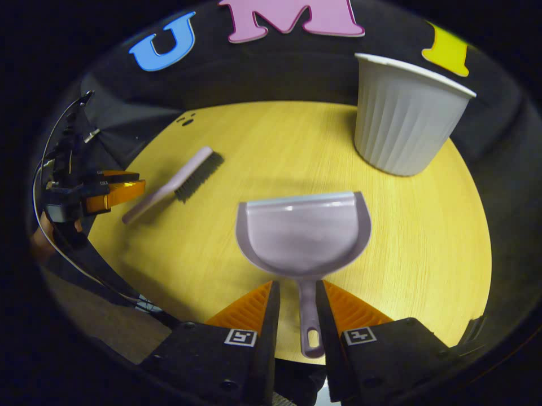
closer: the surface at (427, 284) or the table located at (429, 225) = surface at (427, 284)
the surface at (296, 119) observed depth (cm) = 43.1
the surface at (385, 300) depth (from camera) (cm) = 16.7
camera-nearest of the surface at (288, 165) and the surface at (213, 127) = surface at (288, 165)
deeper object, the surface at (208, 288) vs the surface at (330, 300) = surface at (208, 288)
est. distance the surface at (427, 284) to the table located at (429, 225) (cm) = 11.1
